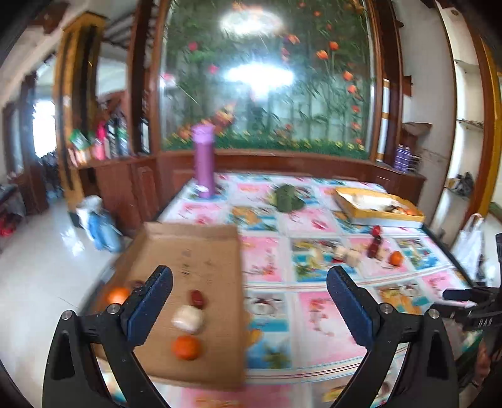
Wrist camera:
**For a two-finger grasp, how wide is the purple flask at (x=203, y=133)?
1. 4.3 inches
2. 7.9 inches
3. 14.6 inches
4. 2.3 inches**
4.

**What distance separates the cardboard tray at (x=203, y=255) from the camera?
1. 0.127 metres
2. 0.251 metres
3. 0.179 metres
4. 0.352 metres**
4.

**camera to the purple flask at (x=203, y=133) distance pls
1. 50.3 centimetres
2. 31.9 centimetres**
1.

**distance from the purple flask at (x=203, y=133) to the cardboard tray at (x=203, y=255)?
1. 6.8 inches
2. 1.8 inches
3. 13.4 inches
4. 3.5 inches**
3.

